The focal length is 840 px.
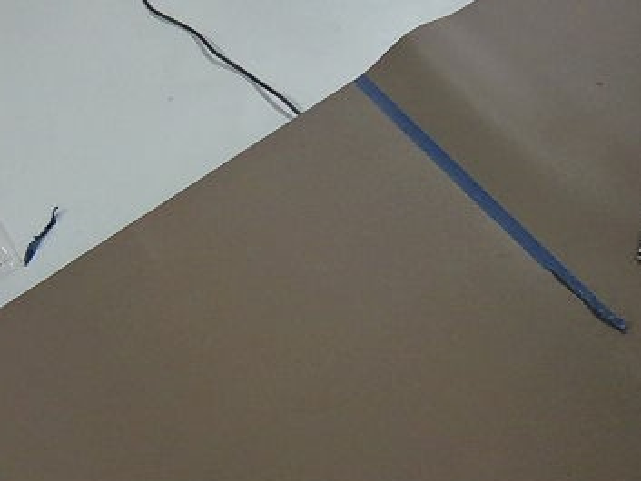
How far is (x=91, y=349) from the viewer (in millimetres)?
531

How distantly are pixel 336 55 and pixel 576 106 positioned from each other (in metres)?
0.259

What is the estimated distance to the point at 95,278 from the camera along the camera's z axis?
556 millimetres

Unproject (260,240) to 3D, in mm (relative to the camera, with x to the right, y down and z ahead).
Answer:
(-39, 0, 553)

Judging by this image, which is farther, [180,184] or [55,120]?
[55,120]

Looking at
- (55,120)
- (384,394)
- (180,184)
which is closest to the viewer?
(384,394)

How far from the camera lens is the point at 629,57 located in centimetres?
58.6

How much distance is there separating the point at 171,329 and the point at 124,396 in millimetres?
50

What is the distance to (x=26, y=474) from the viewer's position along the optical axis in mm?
496

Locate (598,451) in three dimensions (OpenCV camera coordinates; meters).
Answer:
(0.152, 0.115, 0.457)

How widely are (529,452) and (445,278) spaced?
0.117 metres

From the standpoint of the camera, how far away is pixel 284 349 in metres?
0.513

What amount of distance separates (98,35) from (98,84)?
6.1cm

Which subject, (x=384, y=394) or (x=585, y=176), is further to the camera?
(x=585, y=176)

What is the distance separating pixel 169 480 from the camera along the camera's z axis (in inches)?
19.01

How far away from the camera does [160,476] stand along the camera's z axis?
0.485 meters

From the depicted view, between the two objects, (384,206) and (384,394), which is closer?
(384,394)

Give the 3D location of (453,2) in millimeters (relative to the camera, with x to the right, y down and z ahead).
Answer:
(121, -218, 774)

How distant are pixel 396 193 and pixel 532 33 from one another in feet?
0.537

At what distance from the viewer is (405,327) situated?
0.509 meters

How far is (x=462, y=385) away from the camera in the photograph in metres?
0.486

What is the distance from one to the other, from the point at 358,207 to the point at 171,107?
0.895 ft

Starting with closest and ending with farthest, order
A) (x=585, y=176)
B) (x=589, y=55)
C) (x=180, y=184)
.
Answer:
(x=585, y=176), (x=589, y=55), (x=180, y=184)
